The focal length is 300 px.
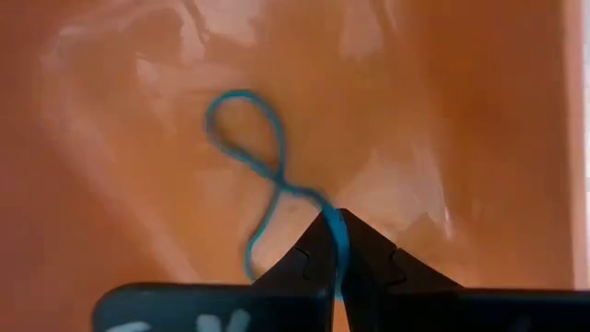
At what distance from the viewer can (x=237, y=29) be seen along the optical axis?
9.2cm

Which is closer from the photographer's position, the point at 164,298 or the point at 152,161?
the point at 164,298

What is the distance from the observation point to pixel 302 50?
0.095 metres

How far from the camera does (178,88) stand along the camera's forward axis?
99 mm

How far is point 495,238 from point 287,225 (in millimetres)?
90

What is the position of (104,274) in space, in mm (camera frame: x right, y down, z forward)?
(-68, 37, 104)

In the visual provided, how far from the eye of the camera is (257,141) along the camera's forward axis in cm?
10.8

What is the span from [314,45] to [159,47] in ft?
0.161

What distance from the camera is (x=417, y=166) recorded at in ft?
0.370

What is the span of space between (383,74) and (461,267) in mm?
96

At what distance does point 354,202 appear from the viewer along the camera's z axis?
0.391ft

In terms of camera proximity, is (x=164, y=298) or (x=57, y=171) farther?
(x=57, y=171)

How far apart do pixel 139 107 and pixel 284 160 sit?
0.174 ft

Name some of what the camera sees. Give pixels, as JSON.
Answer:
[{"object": "thin blue rubber band", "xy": [246, 147]}]

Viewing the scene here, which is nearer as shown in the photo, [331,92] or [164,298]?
[164,298]

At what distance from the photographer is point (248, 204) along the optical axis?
0.119 metres

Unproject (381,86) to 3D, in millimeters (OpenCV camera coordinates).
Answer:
(28, -28, 100)

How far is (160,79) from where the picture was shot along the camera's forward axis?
0.098 meters
